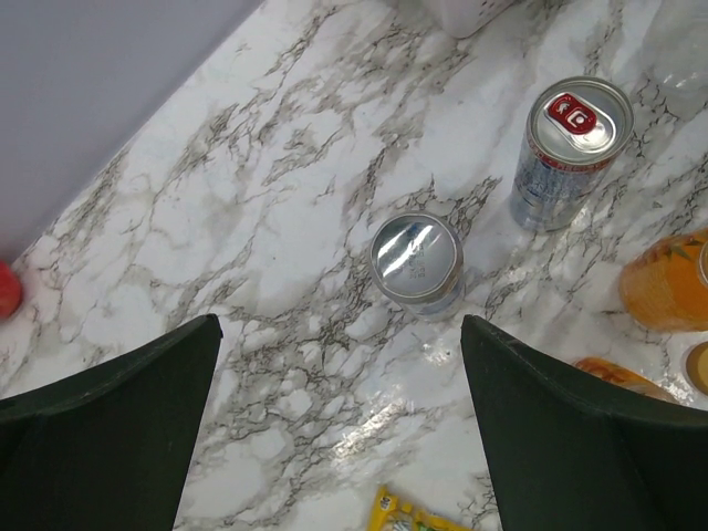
Operator: Which is nearer the right edge of the frame, the silver lid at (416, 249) or the orange bottle at (665, 282)?
Robot: the orange bottle
Operator: If a laser dot intended for the silver lid fell on the orange bottle at (665, 282), would the dot be off to the left or right of where it should be?
Robot: right
